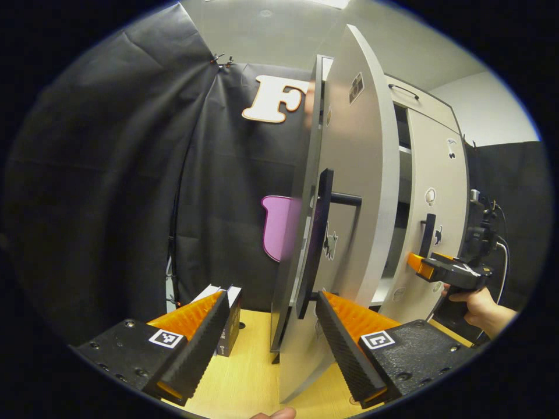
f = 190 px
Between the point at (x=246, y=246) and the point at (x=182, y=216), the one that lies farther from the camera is the point at (x=246, y=246).
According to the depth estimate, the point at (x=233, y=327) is 451mm from the camera.
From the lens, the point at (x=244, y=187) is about 648mm away.
